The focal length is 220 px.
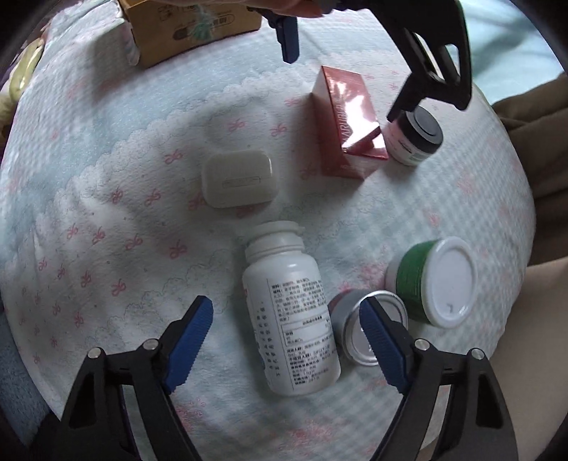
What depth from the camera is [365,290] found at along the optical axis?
0.483 ft

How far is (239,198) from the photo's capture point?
6.03 inches

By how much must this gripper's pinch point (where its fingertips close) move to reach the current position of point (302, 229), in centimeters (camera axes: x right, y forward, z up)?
(1.2, 2.6, 4.6)

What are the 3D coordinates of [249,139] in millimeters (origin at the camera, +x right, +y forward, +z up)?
(-30, 169, 88)

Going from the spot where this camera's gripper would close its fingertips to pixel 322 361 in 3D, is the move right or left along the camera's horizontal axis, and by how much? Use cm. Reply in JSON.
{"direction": "right", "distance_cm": 2.1}

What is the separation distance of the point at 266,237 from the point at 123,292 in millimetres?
120

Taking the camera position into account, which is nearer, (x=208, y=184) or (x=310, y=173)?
(x=208, y=184)

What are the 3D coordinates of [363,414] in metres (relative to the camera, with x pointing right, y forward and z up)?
(0.073, 0.144, -0.157)

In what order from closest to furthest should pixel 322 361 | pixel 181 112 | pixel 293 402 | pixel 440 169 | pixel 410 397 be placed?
pixel 410 397
pixel 322 361
pixel 293 402
pixel 181 112
pixel 440 169

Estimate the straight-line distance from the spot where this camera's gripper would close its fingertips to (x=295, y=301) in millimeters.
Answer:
15

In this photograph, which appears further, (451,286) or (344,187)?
(344,187)

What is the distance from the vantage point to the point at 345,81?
0.487ft

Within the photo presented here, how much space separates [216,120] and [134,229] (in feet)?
0.39

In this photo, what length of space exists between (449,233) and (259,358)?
0.22 metres

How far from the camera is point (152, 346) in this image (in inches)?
2.72

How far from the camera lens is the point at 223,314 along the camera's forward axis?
0.474 feet

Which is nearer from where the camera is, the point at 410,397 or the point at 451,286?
the point at 410,397

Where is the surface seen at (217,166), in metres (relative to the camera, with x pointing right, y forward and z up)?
(-0.050, 0.151, 0.057)

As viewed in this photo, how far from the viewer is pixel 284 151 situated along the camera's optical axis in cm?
17.2

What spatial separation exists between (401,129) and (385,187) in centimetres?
6.1

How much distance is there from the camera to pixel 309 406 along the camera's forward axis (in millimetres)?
139

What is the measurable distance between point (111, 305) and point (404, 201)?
273 mm

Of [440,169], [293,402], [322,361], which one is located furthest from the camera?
[440,169]

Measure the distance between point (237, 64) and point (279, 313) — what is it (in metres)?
0.26

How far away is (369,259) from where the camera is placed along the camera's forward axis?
0.17 m

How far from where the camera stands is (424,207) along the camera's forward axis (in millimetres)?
186

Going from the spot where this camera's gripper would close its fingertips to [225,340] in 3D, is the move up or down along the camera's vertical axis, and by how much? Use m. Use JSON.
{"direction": "down", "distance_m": 0.033}
